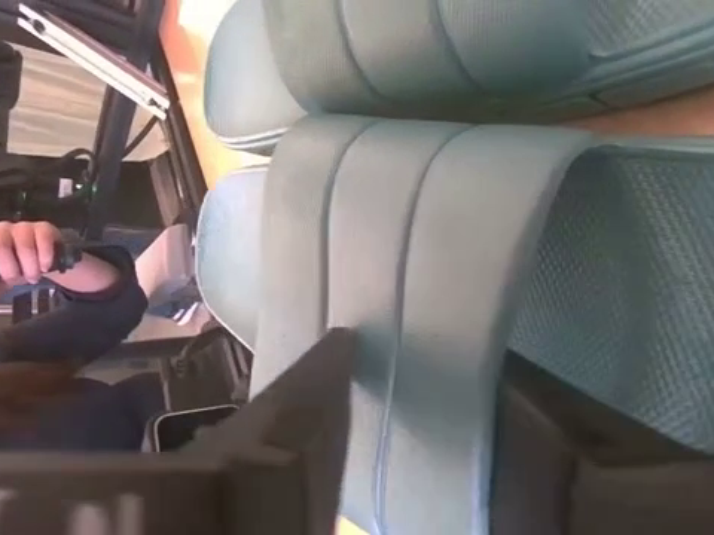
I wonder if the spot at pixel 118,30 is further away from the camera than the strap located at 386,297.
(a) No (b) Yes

(b) Yes

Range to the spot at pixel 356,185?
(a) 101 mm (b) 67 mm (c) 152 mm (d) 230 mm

(a) 101 mm

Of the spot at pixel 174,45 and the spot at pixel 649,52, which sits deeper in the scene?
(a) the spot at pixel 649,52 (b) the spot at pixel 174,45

(b) the spot at pixel 174,45

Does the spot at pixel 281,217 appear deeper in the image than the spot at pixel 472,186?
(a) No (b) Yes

(b) Yes

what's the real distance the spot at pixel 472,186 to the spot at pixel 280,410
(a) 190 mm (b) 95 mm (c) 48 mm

(c) 48 mm

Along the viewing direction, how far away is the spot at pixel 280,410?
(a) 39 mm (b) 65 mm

(b) 65 mm

